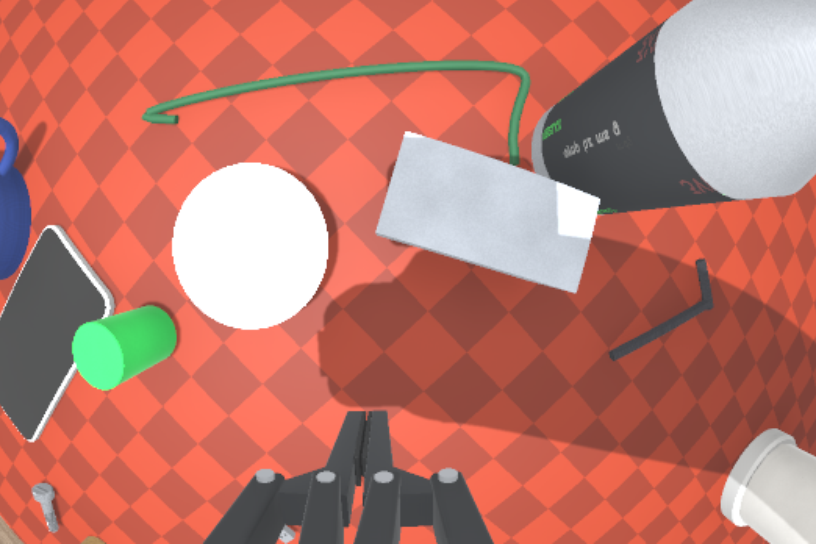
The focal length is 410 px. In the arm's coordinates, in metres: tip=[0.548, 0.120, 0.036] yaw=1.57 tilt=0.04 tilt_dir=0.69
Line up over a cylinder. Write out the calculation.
Cylinder: at (122, 346)
Where the gripper would land: (371, 364)
Error right in the image ≈ -0.111 m
Error up in the image ≈ 0.023 m
Image right, in the arm's axes = (cos(yaw), sin(yaw)) = (cos(1.57), sin(1.57)) = (0.001, 1.000)
Image up, in the arm's axes = (-sin(yaw), cos(yaw)) = (-1.000, 0.001)
Move = error right · image right + error up · image up = -0.111 · (0.001, 1.000) + 0.023 · (-1.000, 0.001) = (-0.023, -0.111) m
Goal = tip + move = (0.548, 0.120) + (-0.023, -0.111) = (0.525, 0.009) m
Length of the move = √((-0.023)² + (-0.111)²) = 0.113 m
Lined up to begin with (within 0.02 m)? 0.113 ≥ 0.02, so no
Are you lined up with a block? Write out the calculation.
Block: at (488, 213)
Where the gripper would land: (371, 364)
Error right in the image ≈ 0.047 m
Error up in the image ≈ 0.073 m
Image right, in the arm's axes = (cos(yaw), sin(yaw)) = (cos(1.57), sin(1.57)) = (0.001, 1.000)
Image up, in the arm's axes = (-sin(yaw), cos(yaw)) = (-1.000, 0.001)
Move = error right · image right + error up · image up = 0.047 · (0.001, 1.000) + 0.073 · (-1.000, 0.001) = (-0.073, 0.047) m
Goal = tip + move = (0.548, 0.120) + (-0.073, 0.047) = (0.475, 0.167) m
Length of the move = √((-0.073)² + 0.047²) = 0.087 m
Lined up (within 0.02 m)? 0.087 ≥ 0.02, so no
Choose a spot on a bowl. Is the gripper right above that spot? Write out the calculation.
Bowl: at (250, 246)
Where the gripper would land: (371, 364)
Error right in the image ≈ -0.060 m
Error up in the image ≈ 0.065 m
Image right, in the arm's axes = (cos(yaw), sin(yaw)) = (cos(1.57), sin(1.57)) = (0.001, 1.000)
Image up, in the arm's axes = (-sin(yaw), cos(yaw)) = (-1.000, 0.001)
Move = error right · image right + error up · image up = -0.060 · (0.001, 1.000) + 0.065 · (-1.000, 0.001) = (-0.065, -0.060) m
Goal = tip + move = (0.548, 0.120) + (-0.065, -0.060) = (0.483, 0.060) m
Length of the move = √((-0.065)² + (-0.060)²) = 0.088 m
Lined up (within 0.02 m)? 0.088 ≥ 0.02, so no
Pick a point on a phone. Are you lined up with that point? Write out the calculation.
Phone: at (42, 330)
Where the gripper would land: (371, 364)
Error right in the image ≈ -0.215 m
Error up in the image ≈ 0.018 m
Image right, in the arm's axes = (cos(yaw), sin(yaw)) = (cos(1.57), sin(1.57)) = (0.001, 1.000)
Image up, in the arm's axes = (-sin(yaw), cos(yaw)) = (-1.000, 0.001)
Move = error right · image right + error up · image up = -0.215 · (0.001, 1.000) + 0.018 · (-1.000, 0.001) = (-0.018, -0.215) m
Goal = tip + move = (0.548, 0.120) + (-0.018, -0.215) = (0.530, -0.095) m
Length of the move = √((-0.018)² + (-0.215)²) = 0.216 m
Lined up (within 0.02 m)? 0.216 ≥ 0.02, so no
